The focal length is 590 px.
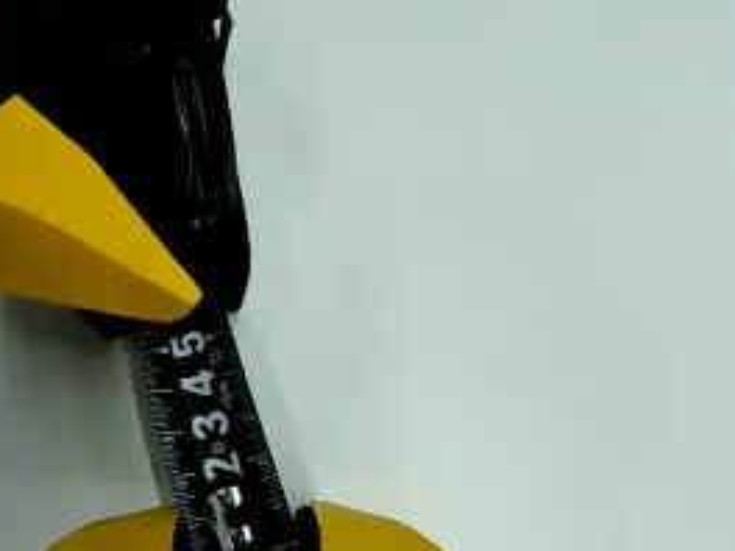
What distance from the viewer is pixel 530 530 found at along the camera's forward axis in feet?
0.457

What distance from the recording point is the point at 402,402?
0.148 meters

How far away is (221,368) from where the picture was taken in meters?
0.121

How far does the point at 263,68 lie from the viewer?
0.186 meters

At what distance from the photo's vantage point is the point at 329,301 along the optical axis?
0.512 feet

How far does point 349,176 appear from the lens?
17.3 centimetres

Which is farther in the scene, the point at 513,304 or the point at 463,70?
the point at 463,70

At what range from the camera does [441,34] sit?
8.06 inches

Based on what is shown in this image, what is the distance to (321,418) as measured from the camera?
143 millimetres

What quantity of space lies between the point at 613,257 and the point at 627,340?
0.089 ft

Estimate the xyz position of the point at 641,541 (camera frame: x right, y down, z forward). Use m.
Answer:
(0.080, 0.074, 0.141)

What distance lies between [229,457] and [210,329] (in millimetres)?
30

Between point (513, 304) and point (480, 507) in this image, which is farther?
point (513, 304)

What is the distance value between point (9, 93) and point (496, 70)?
0.542 ft

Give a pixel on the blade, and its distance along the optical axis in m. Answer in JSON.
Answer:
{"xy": [207, 441], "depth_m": 0.113}

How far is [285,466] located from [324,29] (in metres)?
0.147

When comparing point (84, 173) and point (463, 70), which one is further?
point (463, 70)

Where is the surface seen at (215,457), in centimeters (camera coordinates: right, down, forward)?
(-2.9, 3.7, 11.2)
